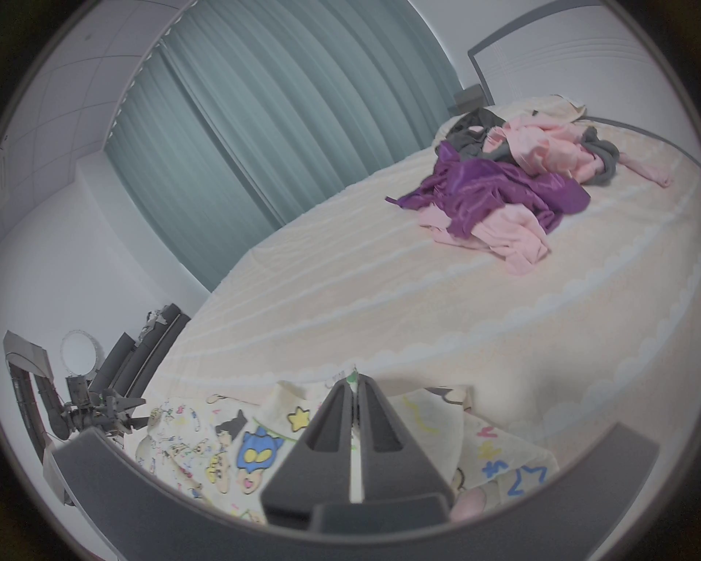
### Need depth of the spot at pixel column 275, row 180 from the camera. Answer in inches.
51.8

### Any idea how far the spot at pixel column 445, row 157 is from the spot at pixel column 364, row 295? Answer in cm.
25.6

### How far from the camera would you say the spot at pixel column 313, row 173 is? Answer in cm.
127.6

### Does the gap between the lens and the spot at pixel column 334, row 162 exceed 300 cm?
No.

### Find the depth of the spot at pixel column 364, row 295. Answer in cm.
22.9

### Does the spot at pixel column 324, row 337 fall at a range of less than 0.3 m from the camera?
Yes.

